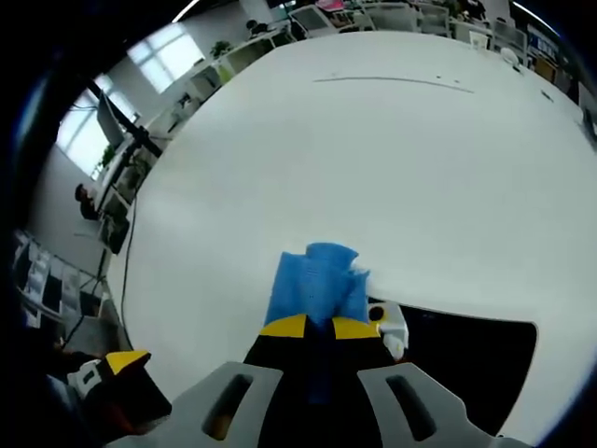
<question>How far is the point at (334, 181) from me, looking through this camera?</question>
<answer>about 7.3 inches</answer>
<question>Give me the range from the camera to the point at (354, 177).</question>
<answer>about 7.0 inches</answer>
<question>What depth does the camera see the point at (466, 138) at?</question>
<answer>about 6.2 inches</answer>
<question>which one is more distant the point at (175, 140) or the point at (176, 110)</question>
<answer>the point at (176, 110)</answer>
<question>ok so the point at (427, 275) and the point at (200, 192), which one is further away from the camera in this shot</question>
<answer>the point at (200, 192)</answer>
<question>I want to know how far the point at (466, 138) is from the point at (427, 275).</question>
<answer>about 6.8 inches</answer>
